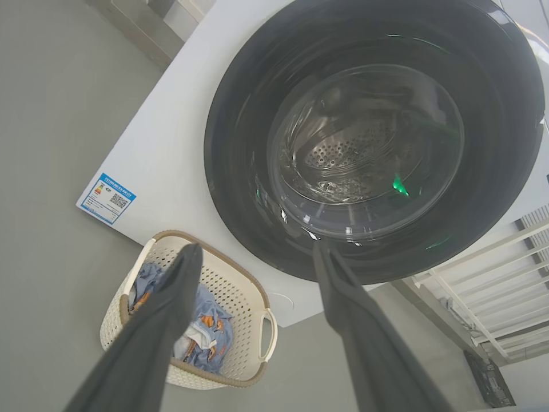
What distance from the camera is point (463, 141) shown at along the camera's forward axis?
41.5cm

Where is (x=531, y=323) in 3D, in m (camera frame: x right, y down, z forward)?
(1.654, 0.753, 1.832)

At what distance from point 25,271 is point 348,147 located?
54.6cm

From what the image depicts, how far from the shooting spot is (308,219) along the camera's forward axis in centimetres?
54.4

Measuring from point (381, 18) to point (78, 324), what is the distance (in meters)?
0.589

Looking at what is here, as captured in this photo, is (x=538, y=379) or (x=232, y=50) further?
(x=538, y=379)

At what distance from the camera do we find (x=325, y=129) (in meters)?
0.461

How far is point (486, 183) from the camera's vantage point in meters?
0.434

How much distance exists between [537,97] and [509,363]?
250.5cm

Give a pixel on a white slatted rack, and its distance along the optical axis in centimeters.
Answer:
[529, 274], 160.6 centimeters

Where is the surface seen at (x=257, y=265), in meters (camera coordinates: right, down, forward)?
(-0.038, 0.128, 0.607)

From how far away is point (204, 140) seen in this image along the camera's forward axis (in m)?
0.422

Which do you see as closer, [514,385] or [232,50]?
[232,50]

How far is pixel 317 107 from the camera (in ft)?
1.383

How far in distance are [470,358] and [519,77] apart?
2112 mm

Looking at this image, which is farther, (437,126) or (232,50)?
(437,126)

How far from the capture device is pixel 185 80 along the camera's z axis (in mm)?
369

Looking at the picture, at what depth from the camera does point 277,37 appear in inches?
12.29

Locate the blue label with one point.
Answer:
(106,198)
